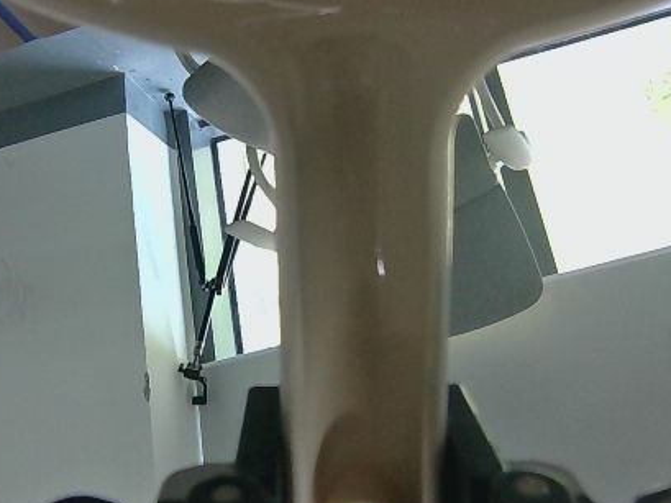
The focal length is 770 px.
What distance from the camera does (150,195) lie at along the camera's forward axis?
1779 mm

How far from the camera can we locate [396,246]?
5.42 inches

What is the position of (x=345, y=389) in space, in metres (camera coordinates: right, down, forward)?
(0.002, 0.025, 0.139)

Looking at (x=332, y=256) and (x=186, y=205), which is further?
(x=186, y=205)

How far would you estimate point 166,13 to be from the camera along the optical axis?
15.0 cm

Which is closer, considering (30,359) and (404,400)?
(404,400)

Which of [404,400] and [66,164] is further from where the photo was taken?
[66,164]

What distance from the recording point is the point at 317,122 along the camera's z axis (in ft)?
0.453

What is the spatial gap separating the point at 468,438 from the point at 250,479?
39 mm

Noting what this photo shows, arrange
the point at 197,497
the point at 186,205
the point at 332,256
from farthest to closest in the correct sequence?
the point at 186,205
the point at 332,256
the point at 197,497

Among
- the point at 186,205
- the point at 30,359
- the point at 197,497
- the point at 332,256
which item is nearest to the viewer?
the point at 197,497

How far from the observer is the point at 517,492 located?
110 mm

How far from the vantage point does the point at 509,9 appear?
0.146m

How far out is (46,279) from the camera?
5.425 ft

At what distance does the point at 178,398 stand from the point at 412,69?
58.53 inches

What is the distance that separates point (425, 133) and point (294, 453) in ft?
0.206

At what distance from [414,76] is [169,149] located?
1.914 meters

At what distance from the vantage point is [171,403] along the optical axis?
4.952 feet

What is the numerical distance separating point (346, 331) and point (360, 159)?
0.102ft

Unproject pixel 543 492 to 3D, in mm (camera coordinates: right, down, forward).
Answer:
(29, 34, 109)

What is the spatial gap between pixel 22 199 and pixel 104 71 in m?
0.361

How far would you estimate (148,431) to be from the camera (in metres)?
1.416

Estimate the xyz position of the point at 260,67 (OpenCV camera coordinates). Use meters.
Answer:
(-0.014, -0.035, 0.143)
